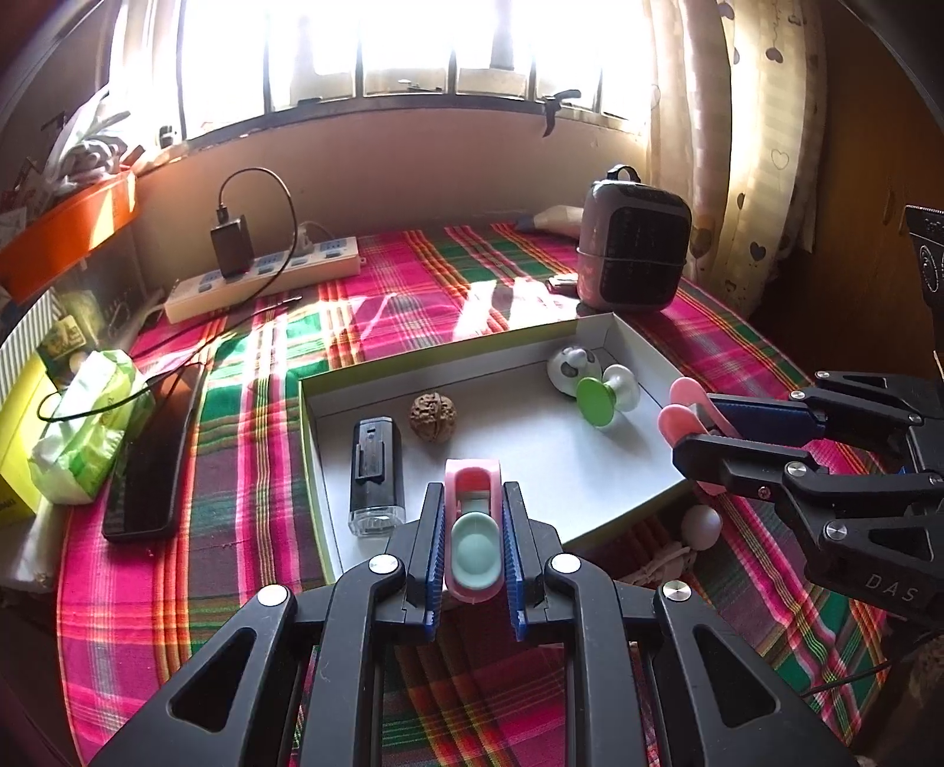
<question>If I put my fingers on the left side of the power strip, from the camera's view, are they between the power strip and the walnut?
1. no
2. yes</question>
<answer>1.</answer>
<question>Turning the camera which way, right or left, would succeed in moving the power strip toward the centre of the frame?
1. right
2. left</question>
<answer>2.</answer>
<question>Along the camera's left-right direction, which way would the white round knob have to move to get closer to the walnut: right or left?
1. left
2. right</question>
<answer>1.</answer>
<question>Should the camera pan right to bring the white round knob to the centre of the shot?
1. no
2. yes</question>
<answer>2.</answer>
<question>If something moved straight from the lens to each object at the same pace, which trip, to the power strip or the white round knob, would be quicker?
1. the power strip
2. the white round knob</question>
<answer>2.</answer>
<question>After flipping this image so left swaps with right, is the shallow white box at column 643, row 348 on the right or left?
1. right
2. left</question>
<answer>2.</answer>
